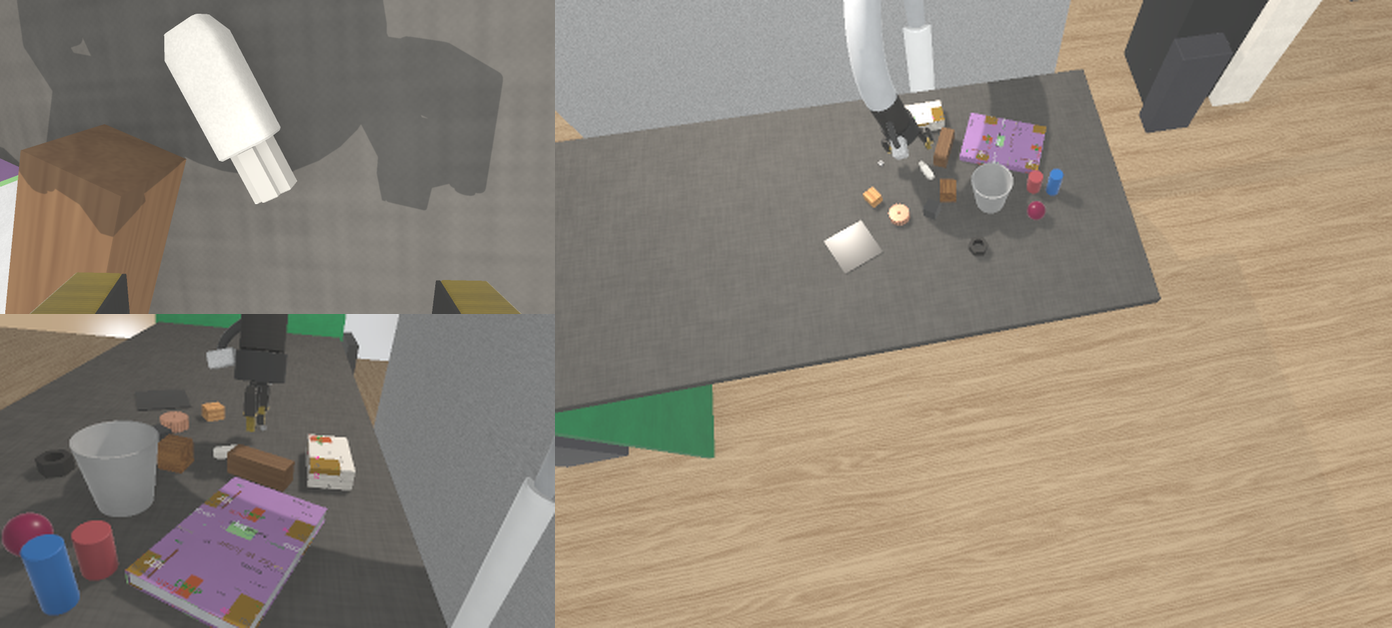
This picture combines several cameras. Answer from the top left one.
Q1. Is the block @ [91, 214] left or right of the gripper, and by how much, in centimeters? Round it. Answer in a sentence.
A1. Measured sideways from the fingers, the position of the block @ [91, 214] is 5 cm left.

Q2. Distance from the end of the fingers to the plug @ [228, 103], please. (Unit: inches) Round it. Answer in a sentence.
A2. Measured at the fingertips, my distance to the plug @ [228, 103] is 2 in.

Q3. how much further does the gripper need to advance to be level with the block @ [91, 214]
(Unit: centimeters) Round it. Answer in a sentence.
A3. The axial distance from the jaws to the block @ [91, 214] is 2 cm.

